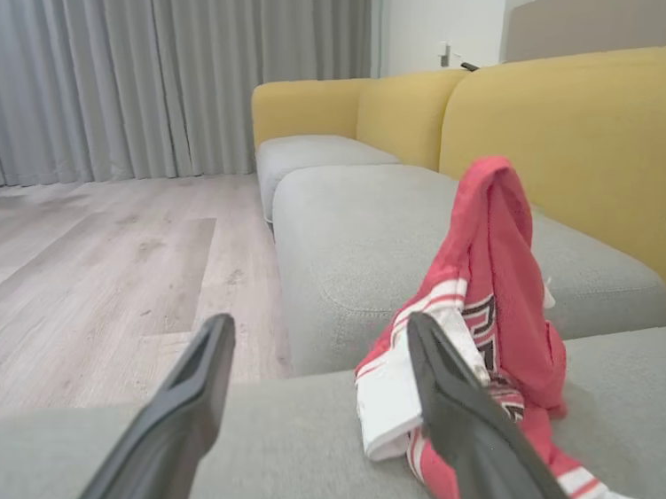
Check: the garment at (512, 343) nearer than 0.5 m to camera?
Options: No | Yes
Yes
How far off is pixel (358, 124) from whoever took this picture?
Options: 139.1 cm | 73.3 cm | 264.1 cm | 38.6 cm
264.1 cm
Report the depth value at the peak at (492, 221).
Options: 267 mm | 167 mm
267 mm
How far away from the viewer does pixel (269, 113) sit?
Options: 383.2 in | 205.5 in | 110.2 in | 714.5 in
110.2 in
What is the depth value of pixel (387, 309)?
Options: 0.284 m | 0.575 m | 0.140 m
0.575 m
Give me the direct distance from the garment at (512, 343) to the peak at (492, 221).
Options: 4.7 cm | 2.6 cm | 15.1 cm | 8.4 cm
8.4 cm
